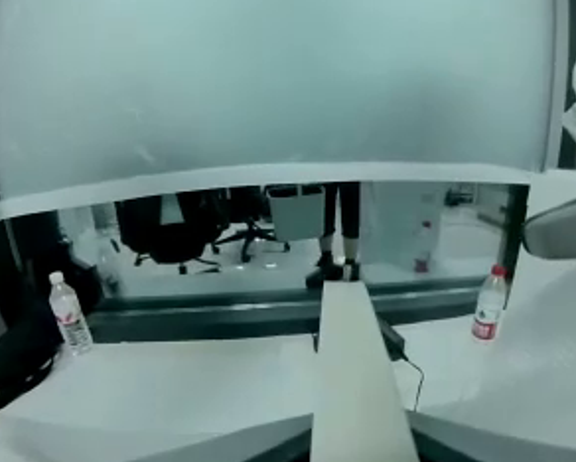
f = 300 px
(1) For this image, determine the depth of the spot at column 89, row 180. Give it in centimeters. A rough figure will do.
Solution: 74 centimeters
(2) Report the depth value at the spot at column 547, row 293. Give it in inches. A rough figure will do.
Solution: 12 inches
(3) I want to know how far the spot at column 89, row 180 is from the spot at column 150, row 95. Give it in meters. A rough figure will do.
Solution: 0.26 meters
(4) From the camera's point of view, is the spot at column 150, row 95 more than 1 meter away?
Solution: no
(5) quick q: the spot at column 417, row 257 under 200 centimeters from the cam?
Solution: yes
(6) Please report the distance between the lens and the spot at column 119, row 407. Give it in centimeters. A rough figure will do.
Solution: 56 centimeters
